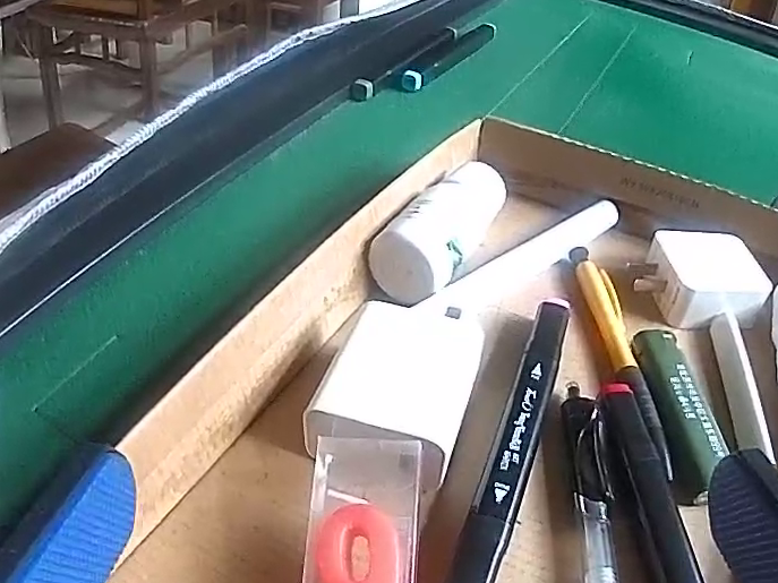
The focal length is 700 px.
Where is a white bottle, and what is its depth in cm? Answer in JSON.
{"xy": [438, 230], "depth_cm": 27.9}
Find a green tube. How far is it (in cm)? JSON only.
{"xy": [681, 413], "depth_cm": 23.7}
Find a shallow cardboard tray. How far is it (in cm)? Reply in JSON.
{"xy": [230, 374], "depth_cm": 21.7}
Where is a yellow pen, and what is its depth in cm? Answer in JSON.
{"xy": [604, 313], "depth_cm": 28.2}
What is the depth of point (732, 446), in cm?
23.9
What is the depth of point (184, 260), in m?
0.30
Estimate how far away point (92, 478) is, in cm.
9.0
